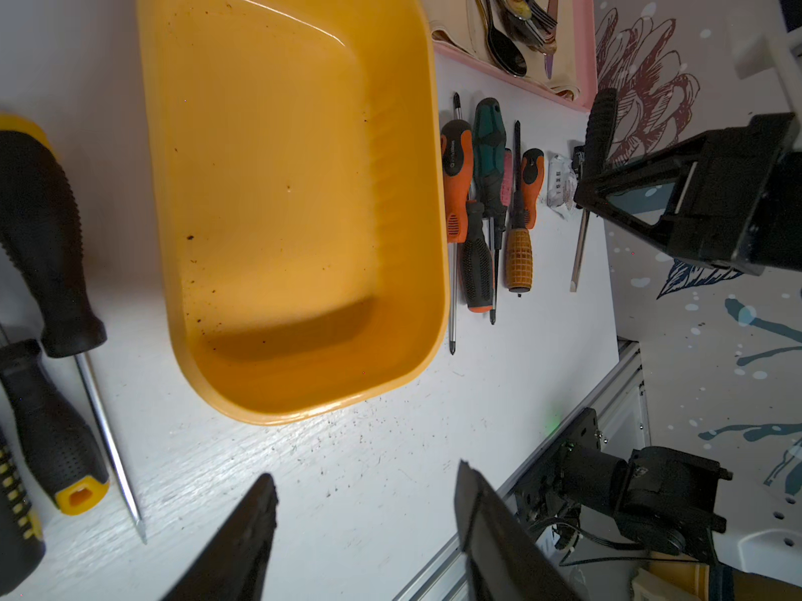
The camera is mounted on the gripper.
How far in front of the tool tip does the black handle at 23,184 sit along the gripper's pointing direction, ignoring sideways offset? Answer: Approx. 8 cm.
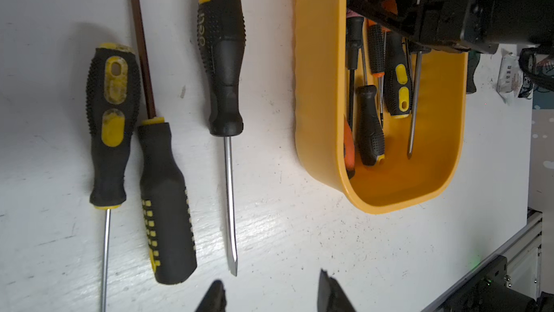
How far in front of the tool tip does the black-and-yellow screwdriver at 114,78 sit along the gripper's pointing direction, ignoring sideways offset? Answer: Approx. 7 cm.
